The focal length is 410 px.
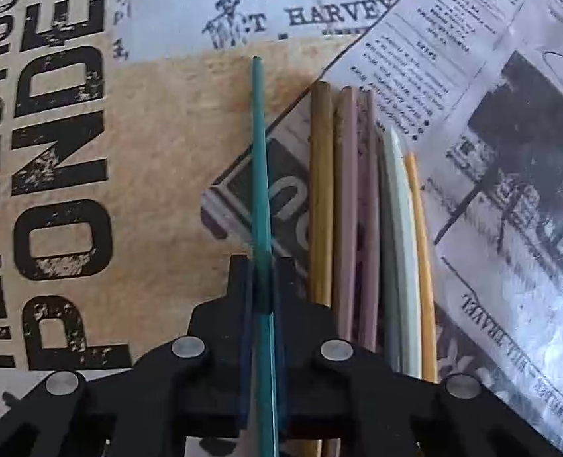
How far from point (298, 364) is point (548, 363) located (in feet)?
0.39

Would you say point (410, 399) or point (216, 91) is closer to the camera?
point (410, 399)

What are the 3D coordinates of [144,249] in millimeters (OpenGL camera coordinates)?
(-45, -8, -131)

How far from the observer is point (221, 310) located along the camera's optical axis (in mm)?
98

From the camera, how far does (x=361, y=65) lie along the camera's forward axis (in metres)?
0.15

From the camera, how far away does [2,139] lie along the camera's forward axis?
13.2 centimetres

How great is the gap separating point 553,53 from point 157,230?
0.20 m

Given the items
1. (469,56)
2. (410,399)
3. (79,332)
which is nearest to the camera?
(410,399)

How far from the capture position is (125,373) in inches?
2.96

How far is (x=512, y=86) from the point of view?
14.8cm

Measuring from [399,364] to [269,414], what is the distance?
1.77 inches

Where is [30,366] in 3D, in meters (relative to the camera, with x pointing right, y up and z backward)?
(-0.088, -0.053, -0.121)

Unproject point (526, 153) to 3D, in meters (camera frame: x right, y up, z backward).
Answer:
(0.101, 0.027, -0.143)

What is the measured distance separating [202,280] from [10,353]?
7.9cm

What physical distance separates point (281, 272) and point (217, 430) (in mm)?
49

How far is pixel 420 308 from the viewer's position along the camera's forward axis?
0.13m

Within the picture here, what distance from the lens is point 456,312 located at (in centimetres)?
13.4

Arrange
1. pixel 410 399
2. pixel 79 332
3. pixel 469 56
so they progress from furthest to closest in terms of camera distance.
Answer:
pixel 469 56
pixel 79 332
pixel 410 399

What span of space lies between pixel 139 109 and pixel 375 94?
0.289 ft

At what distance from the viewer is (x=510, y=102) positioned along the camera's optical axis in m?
0.15

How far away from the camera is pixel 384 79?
14.5 cm

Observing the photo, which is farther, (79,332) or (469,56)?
(469,56)
